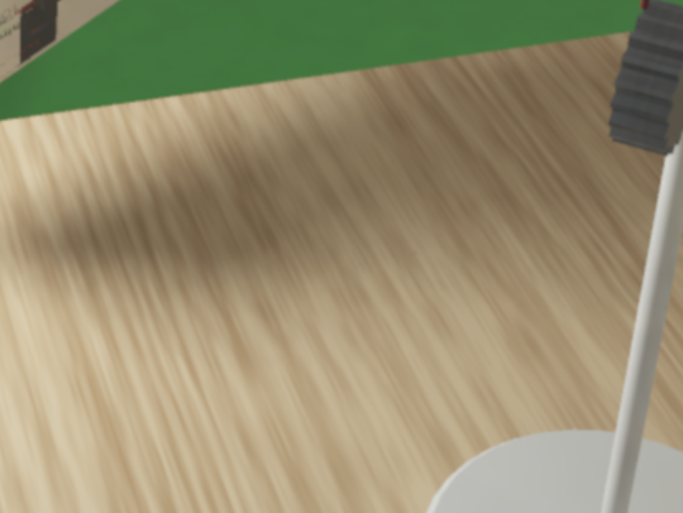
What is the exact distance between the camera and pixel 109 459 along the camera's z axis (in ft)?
2.248

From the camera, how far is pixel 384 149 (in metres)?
0.863

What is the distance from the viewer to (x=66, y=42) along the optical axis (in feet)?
8.771

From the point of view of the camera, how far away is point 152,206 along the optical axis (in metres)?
0.818

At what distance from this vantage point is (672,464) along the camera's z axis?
675mm

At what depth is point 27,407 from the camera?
0.706 m

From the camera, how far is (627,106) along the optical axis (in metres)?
0.407
